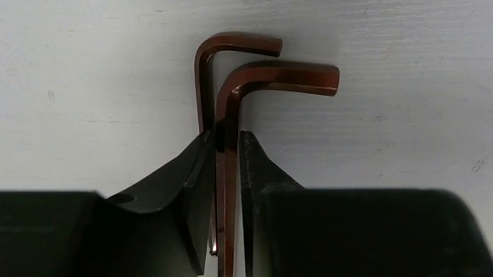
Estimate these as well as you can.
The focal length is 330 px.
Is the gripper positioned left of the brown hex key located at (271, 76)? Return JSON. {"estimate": true}
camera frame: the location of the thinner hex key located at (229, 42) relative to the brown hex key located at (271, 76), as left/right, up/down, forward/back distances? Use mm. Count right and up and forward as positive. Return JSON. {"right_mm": -16, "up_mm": 13, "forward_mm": -1}
